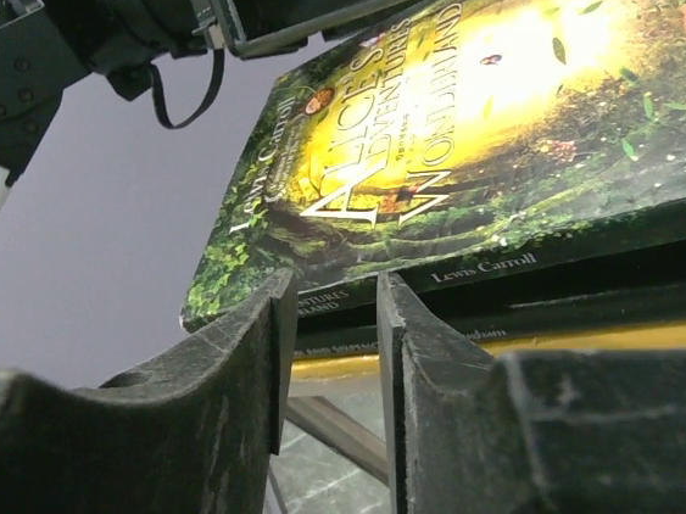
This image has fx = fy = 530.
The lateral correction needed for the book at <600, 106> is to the right.
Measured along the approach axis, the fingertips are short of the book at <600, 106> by 0.031 meters.
